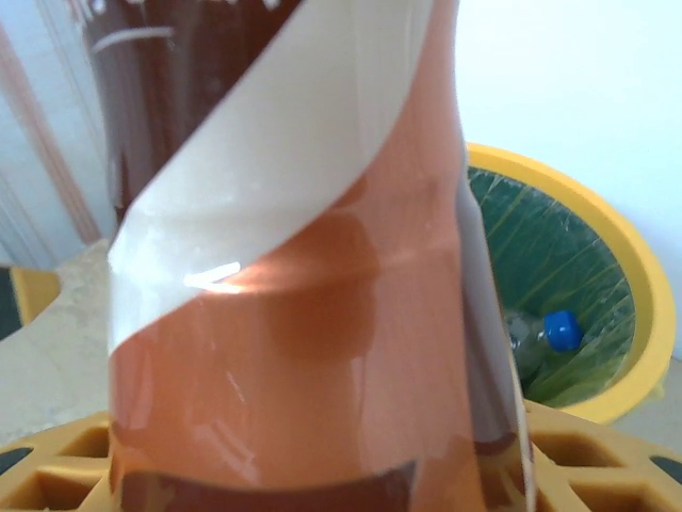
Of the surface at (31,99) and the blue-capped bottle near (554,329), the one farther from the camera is the surface at (31,99).
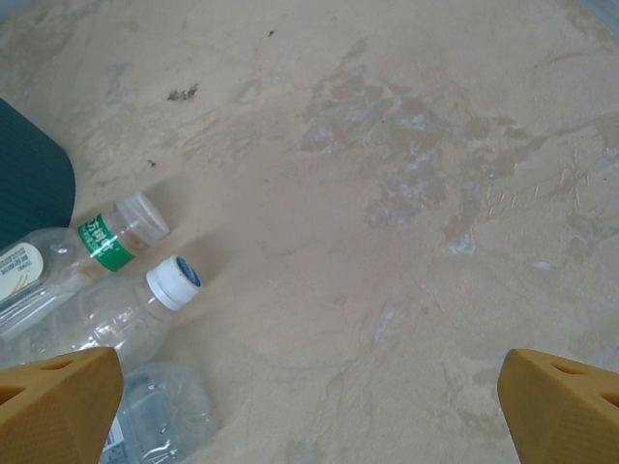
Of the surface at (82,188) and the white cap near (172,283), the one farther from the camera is the surface at (82,188).
